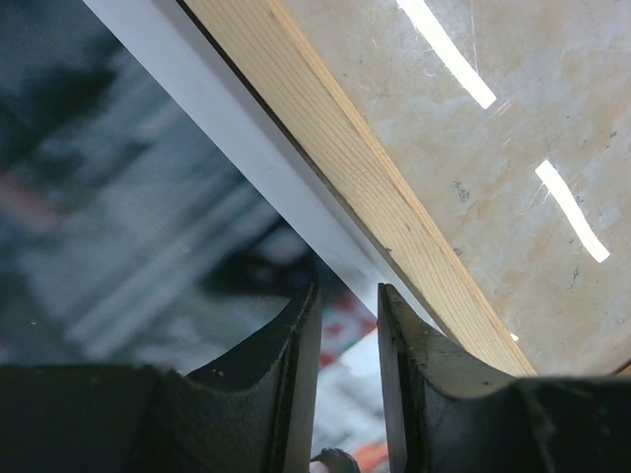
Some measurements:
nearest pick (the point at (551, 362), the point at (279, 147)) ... The point at (279, 147)
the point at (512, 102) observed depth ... 144 millimetres
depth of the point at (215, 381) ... 68 millimetres
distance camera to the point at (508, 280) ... 179 millimetres
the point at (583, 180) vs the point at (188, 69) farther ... The point at (583, 180)
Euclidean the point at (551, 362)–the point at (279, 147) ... 181 millimetres
